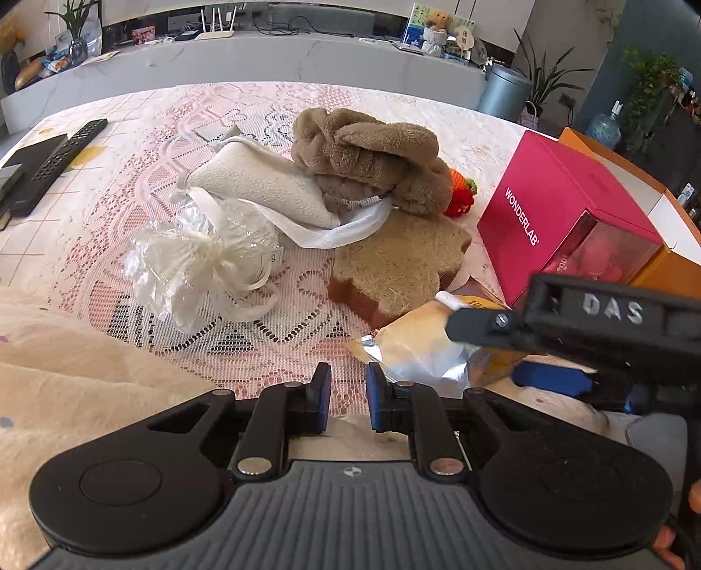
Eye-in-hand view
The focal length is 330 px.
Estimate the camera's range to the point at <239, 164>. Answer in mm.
215
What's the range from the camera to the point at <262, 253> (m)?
0.195
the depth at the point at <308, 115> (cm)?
20.4
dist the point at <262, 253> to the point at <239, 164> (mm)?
77
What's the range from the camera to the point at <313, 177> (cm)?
23.8
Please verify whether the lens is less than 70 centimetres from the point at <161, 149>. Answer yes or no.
Yes
